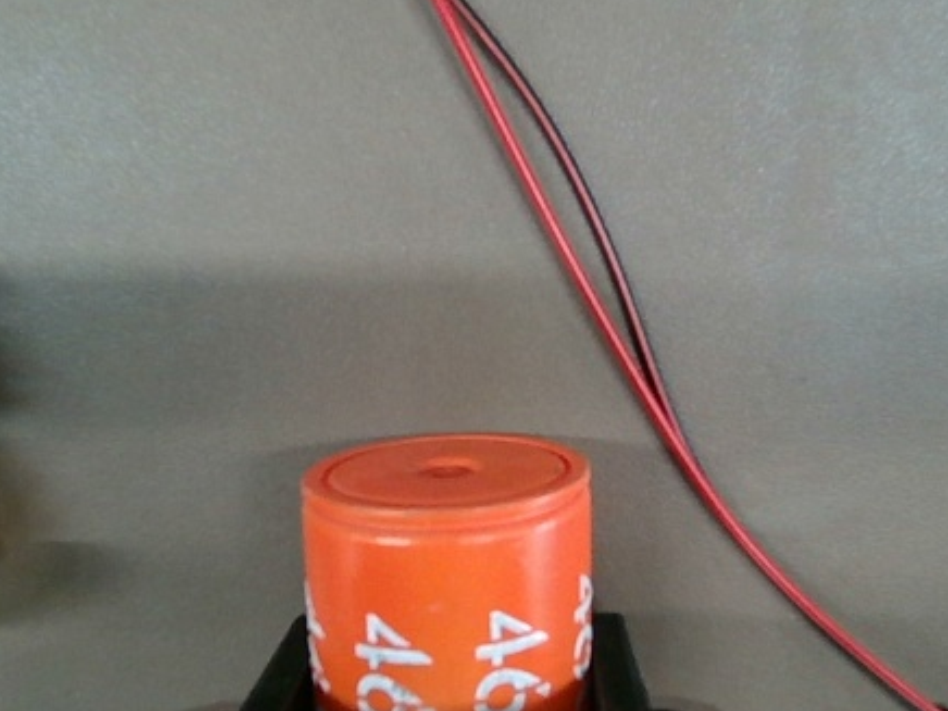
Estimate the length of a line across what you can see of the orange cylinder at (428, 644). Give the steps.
Actual size ~ 4.3 cm
Opposite edges: (309, 644), (590, 644)
Size in pixels = 590 - 309 = 281 px
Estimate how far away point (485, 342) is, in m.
0.16
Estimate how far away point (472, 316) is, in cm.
15.6
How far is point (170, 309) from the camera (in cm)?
15.6
